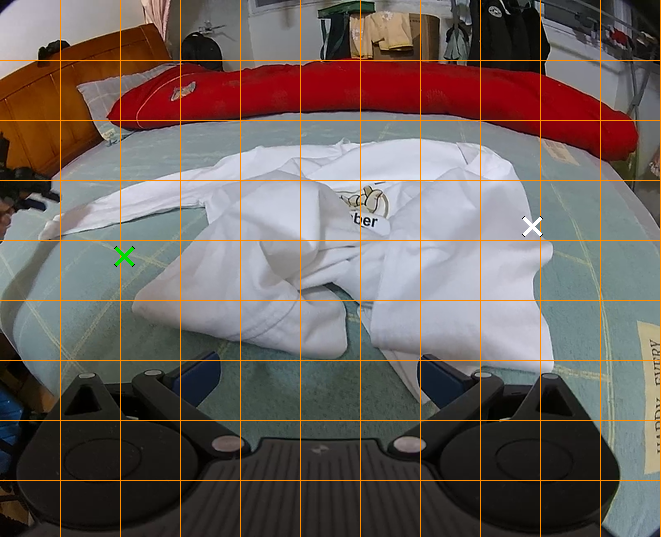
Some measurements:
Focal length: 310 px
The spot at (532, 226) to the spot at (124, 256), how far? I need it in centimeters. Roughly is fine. 45 cm
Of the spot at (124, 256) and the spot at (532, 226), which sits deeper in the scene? the spot at (124, 256)
